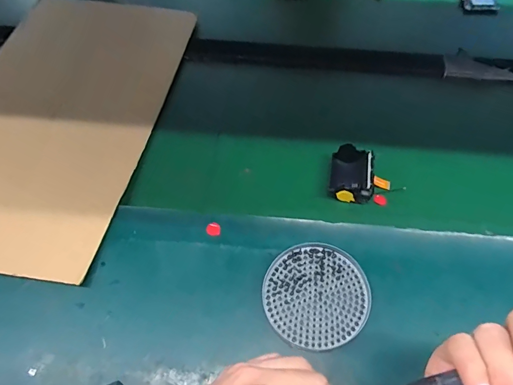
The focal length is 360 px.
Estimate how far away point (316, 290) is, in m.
0.39
